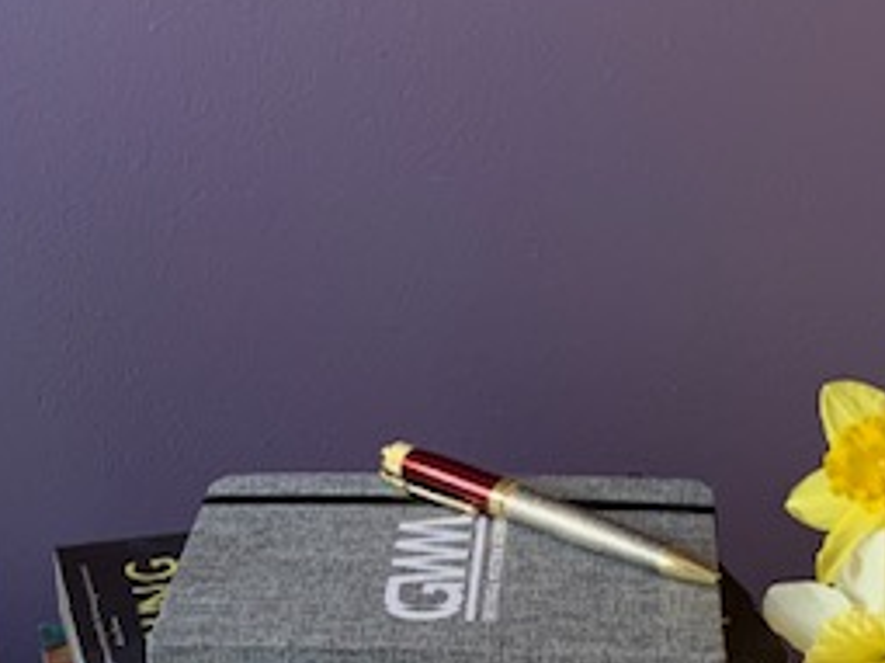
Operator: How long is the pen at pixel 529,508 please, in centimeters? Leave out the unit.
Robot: 12.7
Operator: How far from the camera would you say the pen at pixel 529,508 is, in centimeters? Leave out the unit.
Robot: 124.6
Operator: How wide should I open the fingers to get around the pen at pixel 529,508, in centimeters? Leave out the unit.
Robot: 1.2
